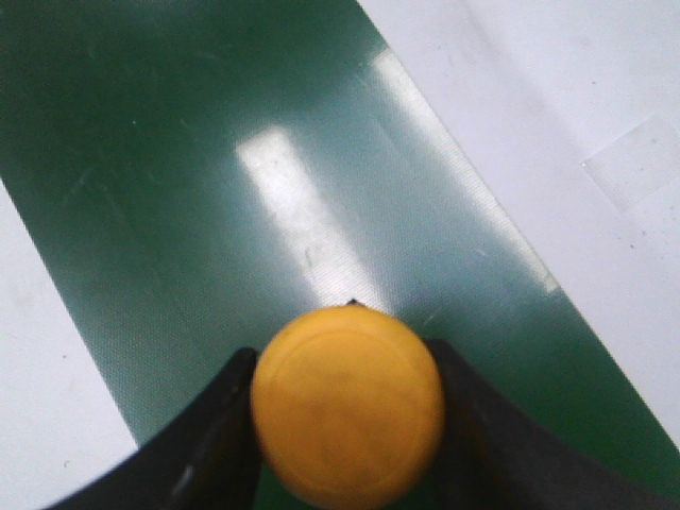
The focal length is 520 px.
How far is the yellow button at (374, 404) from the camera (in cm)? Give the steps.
Real span ≈ 3.5 cm
Opposite edges: (254, 418), (442, 397)
Span in the image = sqrt((442 - 254)^2 + (418 - 397)^2) = 189 px
Distance from the camera = focal length * real span / span in the image = 520 * 3.5 / 189 = 9.6 cm
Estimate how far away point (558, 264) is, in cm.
24.8
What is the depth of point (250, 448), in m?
0.096
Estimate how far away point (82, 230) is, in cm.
19.0
